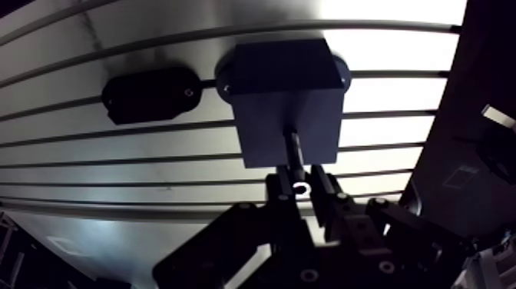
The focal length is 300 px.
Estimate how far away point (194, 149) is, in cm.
33.0
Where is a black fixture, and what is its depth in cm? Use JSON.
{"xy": [150, 93], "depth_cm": 25.5}
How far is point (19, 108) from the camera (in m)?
0.289
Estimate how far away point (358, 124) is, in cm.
29.1
